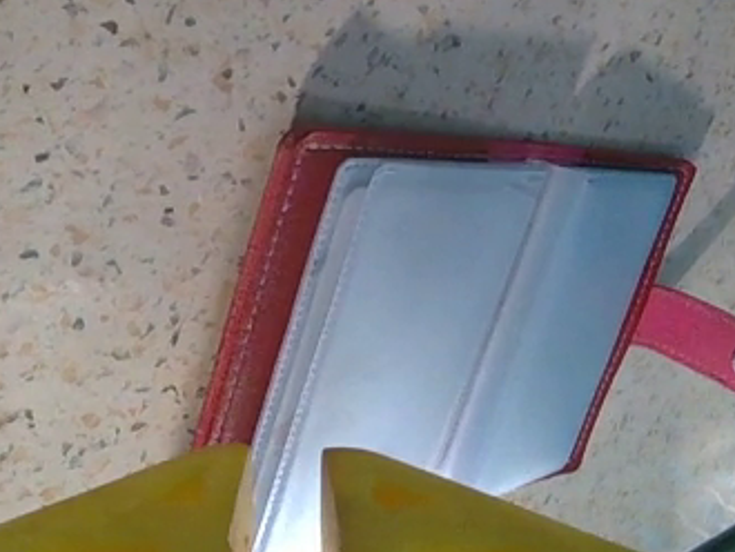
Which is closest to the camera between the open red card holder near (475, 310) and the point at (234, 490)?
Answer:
Closer: the point at (234, 490)
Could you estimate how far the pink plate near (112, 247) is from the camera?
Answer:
I can't find the pink plate in this picture.
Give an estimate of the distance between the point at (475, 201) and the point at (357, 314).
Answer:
Somewhere around 3.6 cm.
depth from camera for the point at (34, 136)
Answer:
About 11.9 cm.
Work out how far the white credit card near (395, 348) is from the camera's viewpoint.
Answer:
I can't spot any white credit card.
